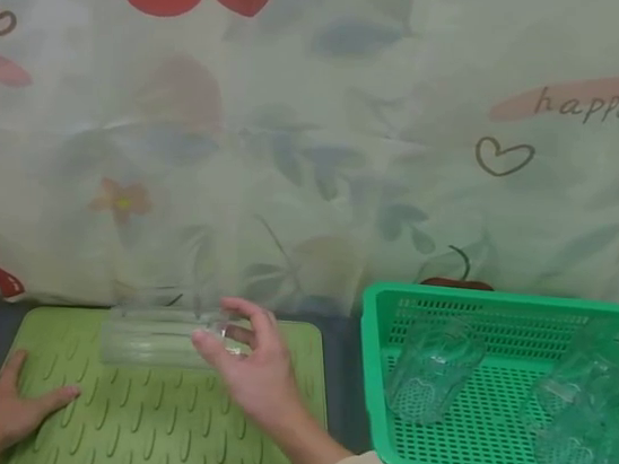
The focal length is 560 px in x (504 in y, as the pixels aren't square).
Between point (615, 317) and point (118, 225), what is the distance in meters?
0.61

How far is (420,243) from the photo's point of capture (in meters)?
0.71

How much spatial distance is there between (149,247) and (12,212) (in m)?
0.17

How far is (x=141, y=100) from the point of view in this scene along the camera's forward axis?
55.2 cm

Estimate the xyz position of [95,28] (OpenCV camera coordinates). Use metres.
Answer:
(-0.193, -0.204, 0.493)

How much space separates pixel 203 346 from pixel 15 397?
26.1 centimetres

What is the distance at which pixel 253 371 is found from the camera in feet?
1.63

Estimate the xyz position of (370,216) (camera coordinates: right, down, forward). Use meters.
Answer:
(0.071, -0.020, 0.683)

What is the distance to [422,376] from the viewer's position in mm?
661

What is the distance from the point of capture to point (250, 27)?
511 mm

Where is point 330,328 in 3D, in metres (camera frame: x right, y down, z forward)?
(0.028, 0.155, 0.819)

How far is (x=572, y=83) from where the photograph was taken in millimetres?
556

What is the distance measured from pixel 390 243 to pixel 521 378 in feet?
0.79

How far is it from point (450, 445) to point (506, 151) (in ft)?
1.21

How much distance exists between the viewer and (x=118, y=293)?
2.444 ft

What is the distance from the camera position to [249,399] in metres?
0.49

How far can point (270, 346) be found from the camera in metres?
0.51
